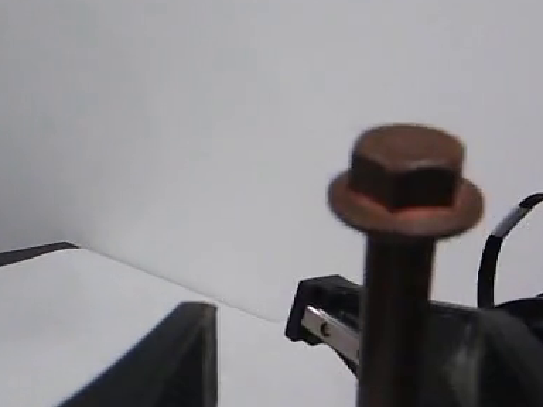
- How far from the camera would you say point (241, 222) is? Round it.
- roughly 82cm
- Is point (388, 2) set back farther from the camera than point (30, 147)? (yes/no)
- no
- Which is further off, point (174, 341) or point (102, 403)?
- point (174, 341)
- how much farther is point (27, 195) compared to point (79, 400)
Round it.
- roughly 83cm
